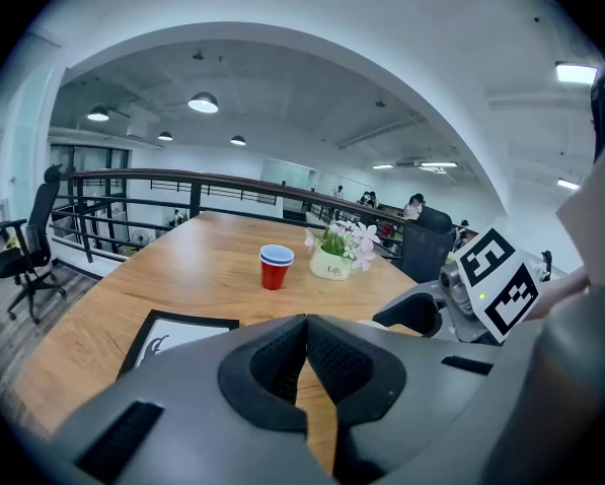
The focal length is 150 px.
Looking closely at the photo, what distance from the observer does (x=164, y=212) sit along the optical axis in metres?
3.96

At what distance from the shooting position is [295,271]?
454 millimetres

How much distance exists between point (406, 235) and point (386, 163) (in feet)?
19.25

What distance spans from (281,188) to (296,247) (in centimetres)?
52.1

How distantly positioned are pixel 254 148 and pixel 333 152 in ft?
9.60

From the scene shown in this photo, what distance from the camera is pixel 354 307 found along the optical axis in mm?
353

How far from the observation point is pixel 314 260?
0.47 meters

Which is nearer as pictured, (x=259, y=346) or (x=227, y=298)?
(x=259, y=346)

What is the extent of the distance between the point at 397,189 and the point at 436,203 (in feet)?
5.40

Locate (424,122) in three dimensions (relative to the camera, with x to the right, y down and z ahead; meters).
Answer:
(2.725, -2.721, 2.359)

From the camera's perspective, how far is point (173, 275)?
0.945ft

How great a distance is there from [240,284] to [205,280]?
83 millimetres

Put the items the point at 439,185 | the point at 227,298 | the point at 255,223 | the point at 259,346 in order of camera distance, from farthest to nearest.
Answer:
the point at 439,185 → the point at 255,223 → the point at 227,298 → the point at 259,346

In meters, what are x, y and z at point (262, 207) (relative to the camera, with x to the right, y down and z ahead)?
(-1.512, -1.342, 5.693)

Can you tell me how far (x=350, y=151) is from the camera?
5.38m

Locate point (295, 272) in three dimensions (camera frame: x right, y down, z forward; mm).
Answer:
(-21, 89, 450)

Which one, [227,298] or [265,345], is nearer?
[265,345]

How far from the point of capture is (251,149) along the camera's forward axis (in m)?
4.86

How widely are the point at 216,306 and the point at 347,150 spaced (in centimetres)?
658.6

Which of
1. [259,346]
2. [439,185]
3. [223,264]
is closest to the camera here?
[259,346]

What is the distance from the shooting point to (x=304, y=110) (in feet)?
11.78

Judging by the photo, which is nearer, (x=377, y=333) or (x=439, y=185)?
(x=377, y=333)

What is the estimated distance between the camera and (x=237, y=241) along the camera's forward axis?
54.2cm
